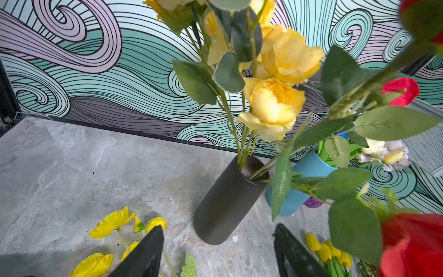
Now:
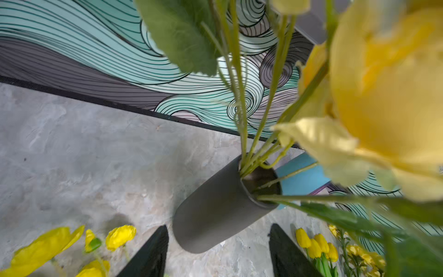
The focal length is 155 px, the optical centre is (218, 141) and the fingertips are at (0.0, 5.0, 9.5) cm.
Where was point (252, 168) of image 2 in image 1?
[243, 159]
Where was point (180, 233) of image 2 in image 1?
[199, 228]
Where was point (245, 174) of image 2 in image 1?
[239, 165]
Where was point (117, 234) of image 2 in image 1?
[154, 222]
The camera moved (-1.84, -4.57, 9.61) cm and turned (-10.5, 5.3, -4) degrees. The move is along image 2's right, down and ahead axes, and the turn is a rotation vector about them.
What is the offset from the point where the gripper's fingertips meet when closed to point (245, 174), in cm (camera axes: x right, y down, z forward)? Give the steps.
In image 1: (239, 165)
Lens distortion: small
Corrected for the turn = (239, 165) rotated by (10.5, -5.3, 4) degrees = (224, 137)
Shift in y = 137 - 174 = -37 px
Pixels from centre = 137 - 141 = -4 px
Depth = (focal length · move down - pixels from centre · move ahead) / shift = (155 · (-4.57) - (-4) · 9.61) / (-37) = (-708.35 - (-38.44)) / (-37) = -669.91 / (-37) = 18.1 cm
Right of the camera ≈ 3.1 cm
Down from the camera ≈ 3.6 cm
From the fingertips = (right, down, depth) - fingertips = (3.1, 3.6, 18.1) - (0.0, 5.0, 9.5) = (3.1, -1.4, 8.6) cm
Would closing now pinch that exact spot? no
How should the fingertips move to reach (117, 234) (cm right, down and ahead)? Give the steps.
In image 1: (154, 222)
Lens distortion: small
Corrected for the turn = (154, 222) rotated by (10.5, -5.3, 4) degrees = (137, 186)
Shift in y = 186 - 234 = -48 px
Pixels from centre = 186 - 141 = 45 px
Depth = (focal length · move down - pixels from centre · move ahead) / shift = (155 · (-4.57) - 45 · 9.61) / (-48) = (-708.35 - 432.45) / (-48) = -1140.8 / (-48) = 23.8 cm
Right of the camera ≈ -15.6 cm
Down from the camera ≈ 13.4 cm
From the fingertips = (right, down, depth) - fingertips = (-15.6, 13.4, 23.8) - (0.0, 5.0, 9.5) = (-15.6, 8.4, 14.3) cm
Would closing now pinch that exact spot? no
